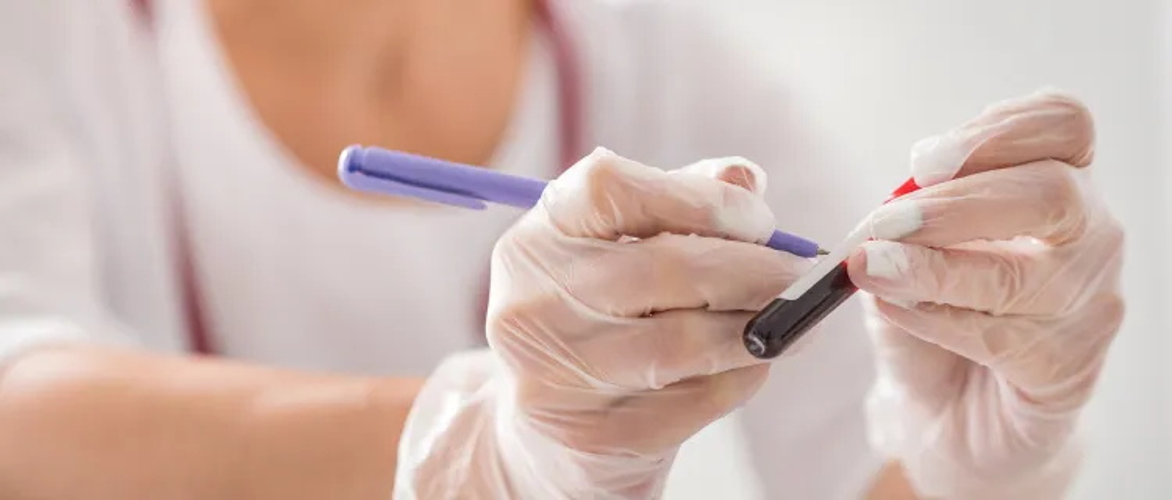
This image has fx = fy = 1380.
Q: How far does the blood collection tube at 808,297 sit from the surface at 871,252? Give it in inches.
A: Approximately 1.2 inches.
Q: Please tell me the depth of the pen barrel at 453,177 as seen from the camera. Give it in inches.
A: Approximately 16.8 inches.
Q: From the camera, how far is the surface at 871,252? Give it in inches.
A: Approximately 16.3 inches.
Q: Distance between the surface at 582,421 and the pen barrel at 453,177 please
Give it in inches.
A: Approximately 3.4 inches.
Q: Quick check: how far is the surface at 710,213 from the surface at 702,288? Give it in inches.
A: Approximately 0.9 inches.
Q: How far from the camera would you say the blood collection tube at 808,297 is? Give it in inches.
A: Approximately 15.6 inches.
Q: How far off is the surface at 702,288 from whoever took this picture? Give it in inches.
A: Approximately 16.5 inches.
